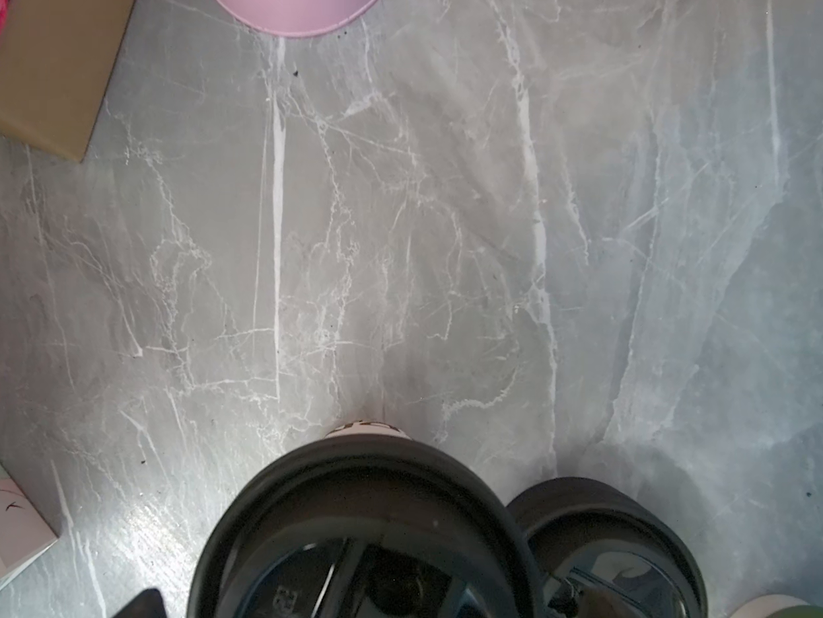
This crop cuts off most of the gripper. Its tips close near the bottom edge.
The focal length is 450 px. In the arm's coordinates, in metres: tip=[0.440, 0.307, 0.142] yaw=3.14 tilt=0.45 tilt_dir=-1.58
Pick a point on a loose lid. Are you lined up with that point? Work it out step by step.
Loose lid: at (626, 542)
Spot straight below the gripper: (368, 607)
Error right in the image ≈ 0.103 m
Error up in the image ≈ -0.021 m, after correcting for the viewing angle (in raw pixels, the point is above the landing spot)
Image right, in the arm's axes = (cos(yaw), sin(yaw)) = (cos(3.14), sin(3.14)) = (-1.000, 0.002)
Image up, in the arm's axes = (-sin(yaw), cos(yaw)) = (-0.002, -1.000)
Move = error right · image right + error up · image up = 0.103 · (-1.000, 0.002) + (-0.021) · (-0.002, -1.000) = (-0.103, 0.021) m
New position = tip + move = (0.440, 0.307) + (-0.103, 0.021) = (0.337, 0.328) m
Length of the move = √((-0.103)² + 0.021²) = 0.105 m
Lined up (within 0.02 m)? 0.105 ≥ 0.02, so no
